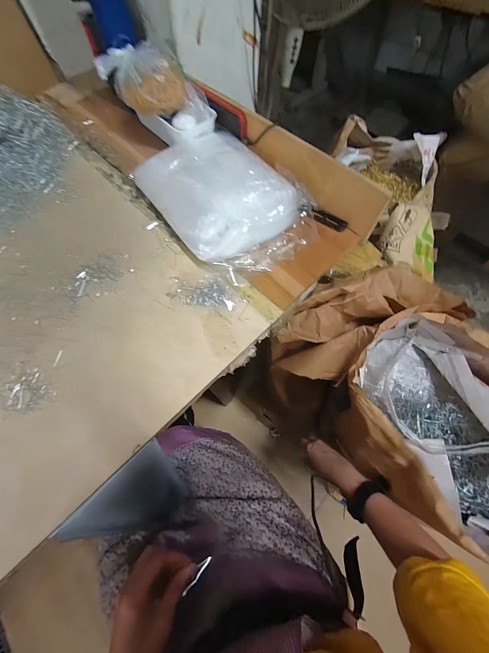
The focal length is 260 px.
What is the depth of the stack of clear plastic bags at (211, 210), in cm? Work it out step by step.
Endpoints: (170, 147), (270, 269)
True span ≈ 27.0 cm
Span in pixels = √((270 − 170)² + (269 − 147)²) = 158 px
Depth = focal length × true span / span in pixels = 260 × 27.0 / 158 = 44.4 cm
